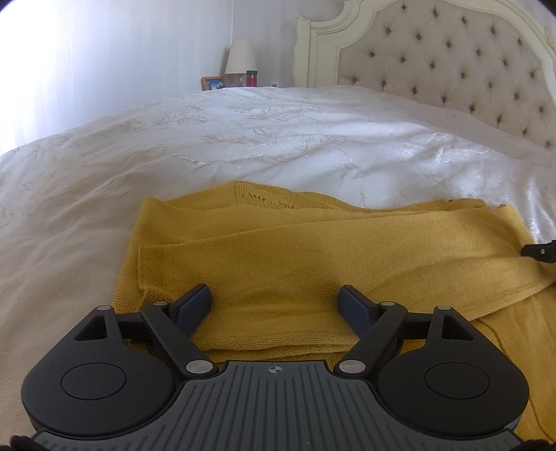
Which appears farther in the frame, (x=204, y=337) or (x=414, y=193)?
(x=414, y=193)

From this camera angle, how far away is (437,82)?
92.4 centimetres

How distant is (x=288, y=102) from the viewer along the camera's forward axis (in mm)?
672

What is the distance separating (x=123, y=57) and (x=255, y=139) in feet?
4.049

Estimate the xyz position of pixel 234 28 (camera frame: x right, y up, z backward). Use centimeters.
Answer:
(-28.9, 146.4, -140.7)

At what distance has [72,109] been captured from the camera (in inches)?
33.24

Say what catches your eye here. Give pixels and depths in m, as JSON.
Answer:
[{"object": "mustard-yellow knit garment", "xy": [278, 243], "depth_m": 0.169}, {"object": "lamp", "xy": [240, 57], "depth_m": 1.337}, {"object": "tufted cream headboard", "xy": [451, 62], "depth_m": 0.826}, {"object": "red jar", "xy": [250, 78], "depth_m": 1.218}, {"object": "white bedspread", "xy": [243, 138], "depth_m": 0.364}]

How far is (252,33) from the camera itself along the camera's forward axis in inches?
54.15

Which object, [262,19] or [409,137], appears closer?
[409,137]

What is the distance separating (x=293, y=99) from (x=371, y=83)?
690mm

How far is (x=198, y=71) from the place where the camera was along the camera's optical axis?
138.8 centimetres

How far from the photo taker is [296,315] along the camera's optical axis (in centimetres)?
13.3

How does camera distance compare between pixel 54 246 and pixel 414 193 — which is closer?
pixel 54 246

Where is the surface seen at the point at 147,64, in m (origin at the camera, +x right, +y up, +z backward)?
(-0.703, 0.933, -1.083)

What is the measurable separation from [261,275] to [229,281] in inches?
0.75

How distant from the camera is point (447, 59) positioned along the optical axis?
83.1 cm

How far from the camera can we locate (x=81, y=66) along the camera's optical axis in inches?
30.57

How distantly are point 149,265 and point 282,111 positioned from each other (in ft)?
1.648
